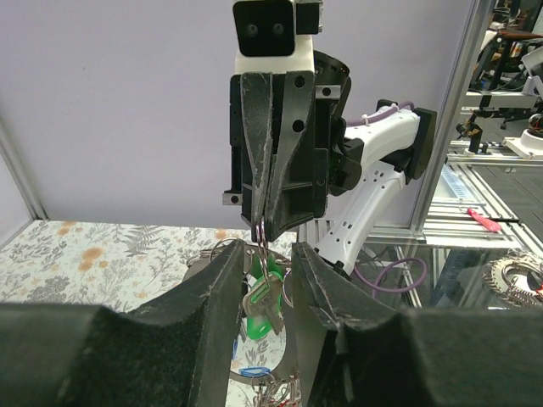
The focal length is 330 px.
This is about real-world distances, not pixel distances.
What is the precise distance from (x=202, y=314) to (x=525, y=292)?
2.627 feet

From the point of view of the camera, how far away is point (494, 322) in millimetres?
33

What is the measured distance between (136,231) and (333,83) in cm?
69.4

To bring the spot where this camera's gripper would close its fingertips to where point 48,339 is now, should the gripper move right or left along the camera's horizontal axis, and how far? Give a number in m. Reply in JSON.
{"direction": "left", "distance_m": 0.018}

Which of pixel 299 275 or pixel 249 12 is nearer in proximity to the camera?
pixel 299 275

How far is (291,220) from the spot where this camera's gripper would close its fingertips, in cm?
6.5

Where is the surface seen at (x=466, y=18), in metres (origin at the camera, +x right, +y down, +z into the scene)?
(0.351, -0.346, 0.593)

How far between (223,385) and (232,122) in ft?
0.597

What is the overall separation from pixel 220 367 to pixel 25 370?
0.059 meters

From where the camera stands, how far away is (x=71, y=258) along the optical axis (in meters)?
0.754

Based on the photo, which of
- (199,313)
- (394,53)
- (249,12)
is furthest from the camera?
(394,53)

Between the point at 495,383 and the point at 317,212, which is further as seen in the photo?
the point at 317,212

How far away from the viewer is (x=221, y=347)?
8.3cm

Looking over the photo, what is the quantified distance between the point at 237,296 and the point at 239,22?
0.620 feet

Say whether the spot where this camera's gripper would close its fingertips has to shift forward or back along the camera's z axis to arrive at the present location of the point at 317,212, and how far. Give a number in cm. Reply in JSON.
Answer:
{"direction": "forward", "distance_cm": 8.6}

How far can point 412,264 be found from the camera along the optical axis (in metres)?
0.748

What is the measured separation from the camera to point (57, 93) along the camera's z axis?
0.737 metres

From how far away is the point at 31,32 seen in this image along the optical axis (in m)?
0.670

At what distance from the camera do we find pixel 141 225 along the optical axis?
0.861m

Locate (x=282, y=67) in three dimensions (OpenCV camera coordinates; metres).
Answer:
(0.006, -0.100, 0.233)

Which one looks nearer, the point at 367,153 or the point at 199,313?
the point at 199,313

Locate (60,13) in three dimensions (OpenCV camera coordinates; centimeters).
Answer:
(-42.2, -38.6, 64.6)

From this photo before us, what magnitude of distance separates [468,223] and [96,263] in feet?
3.076

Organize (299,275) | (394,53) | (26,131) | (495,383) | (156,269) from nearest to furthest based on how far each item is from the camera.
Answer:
(495,383), (299,275), (394,53), (156,269), (26,131)

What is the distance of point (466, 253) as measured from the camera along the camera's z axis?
0.785 m

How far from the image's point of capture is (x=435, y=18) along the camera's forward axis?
60.0cm

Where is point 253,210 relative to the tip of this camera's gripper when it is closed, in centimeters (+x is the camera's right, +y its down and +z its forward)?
(-0.7, -1.7, 2.2)
